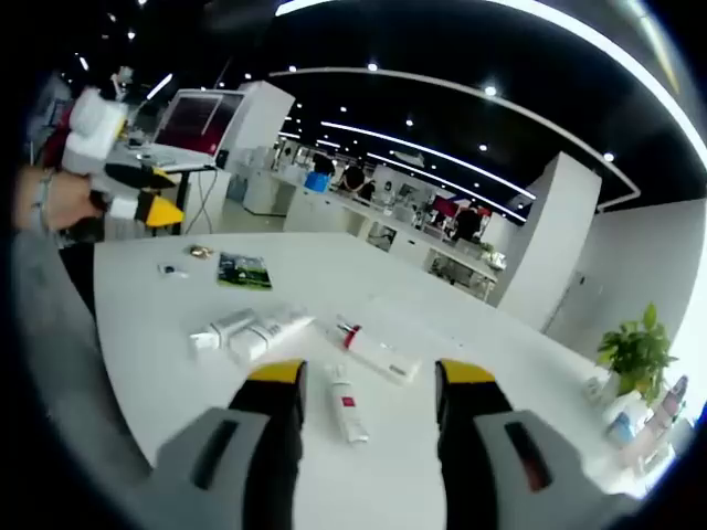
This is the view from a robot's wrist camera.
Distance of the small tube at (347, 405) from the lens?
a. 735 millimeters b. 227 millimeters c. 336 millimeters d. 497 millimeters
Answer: b.
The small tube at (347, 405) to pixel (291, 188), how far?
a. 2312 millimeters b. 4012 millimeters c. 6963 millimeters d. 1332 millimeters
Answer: b.
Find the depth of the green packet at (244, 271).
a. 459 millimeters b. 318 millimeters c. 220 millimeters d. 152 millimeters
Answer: a.
